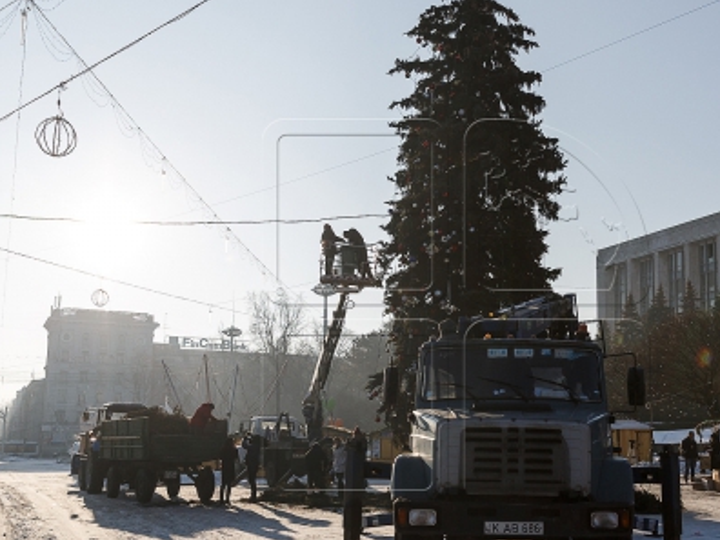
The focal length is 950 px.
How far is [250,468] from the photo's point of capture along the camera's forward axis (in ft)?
84.3

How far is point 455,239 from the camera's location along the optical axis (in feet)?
85.3

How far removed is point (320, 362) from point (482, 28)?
1177 centimetres

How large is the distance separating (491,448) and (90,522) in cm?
1240

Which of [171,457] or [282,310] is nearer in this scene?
[171,457]

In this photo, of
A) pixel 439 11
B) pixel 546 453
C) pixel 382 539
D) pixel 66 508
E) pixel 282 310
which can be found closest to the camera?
pixel 546 453

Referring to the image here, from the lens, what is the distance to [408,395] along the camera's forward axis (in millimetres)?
21455

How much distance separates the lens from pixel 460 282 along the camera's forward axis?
85.4 ft

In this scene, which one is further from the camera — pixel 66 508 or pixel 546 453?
pixel 66 508

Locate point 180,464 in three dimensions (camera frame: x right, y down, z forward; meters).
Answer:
(-4.39, 4.82, 23.83)

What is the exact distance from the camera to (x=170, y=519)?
64.9 ft

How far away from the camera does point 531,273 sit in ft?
87.8

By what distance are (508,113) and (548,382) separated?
17.8 metres

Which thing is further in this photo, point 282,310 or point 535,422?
point 282,310

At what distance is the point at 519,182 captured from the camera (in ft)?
87.6

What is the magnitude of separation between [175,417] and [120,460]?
2.60 meters

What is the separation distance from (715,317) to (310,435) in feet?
119

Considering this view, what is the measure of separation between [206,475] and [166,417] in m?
1.80

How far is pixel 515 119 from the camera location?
26.6 meters

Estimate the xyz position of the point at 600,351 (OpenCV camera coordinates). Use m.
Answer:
(2.78, 0.94, 10.74)

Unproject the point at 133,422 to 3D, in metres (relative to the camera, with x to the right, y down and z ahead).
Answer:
(-5.68, 3.88, 24.57)

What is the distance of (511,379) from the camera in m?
10.6

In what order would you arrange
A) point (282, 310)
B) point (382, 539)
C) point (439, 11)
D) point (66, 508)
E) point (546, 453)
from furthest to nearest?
point (282, 310), point (439, 11), point (66, 508), point (382, 539), point (546, 453)
